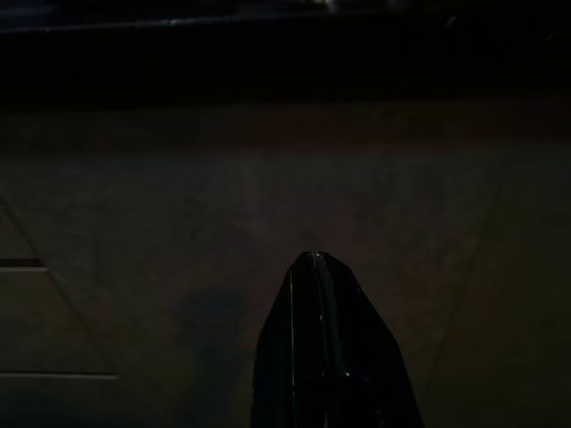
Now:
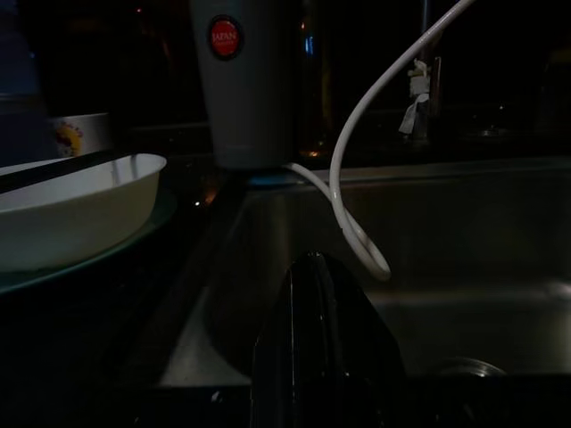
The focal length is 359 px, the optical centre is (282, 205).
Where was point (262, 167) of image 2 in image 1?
out of view
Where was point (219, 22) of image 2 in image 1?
out of view
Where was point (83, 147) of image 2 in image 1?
out of view
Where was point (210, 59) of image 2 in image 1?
out of view
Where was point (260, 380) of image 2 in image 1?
on the gripper
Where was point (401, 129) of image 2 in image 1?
out of view
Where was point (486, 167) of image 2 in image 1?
out of view
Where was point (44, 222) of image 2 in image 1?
out of view
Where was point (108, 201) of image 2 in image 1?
out of view
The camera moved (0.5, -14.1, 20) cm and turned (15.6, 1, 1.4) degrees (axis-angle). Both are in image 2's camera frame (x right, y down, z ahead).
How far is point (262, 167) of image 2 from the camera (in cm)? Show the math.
Match in image 1: out of view, so can't triangulate
Depth ≈ 46.7 cm
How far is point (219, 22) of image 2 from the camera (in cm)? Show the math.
Match in image 1: out of view, so can't triangulate
Depth ≈ 40.9 cm
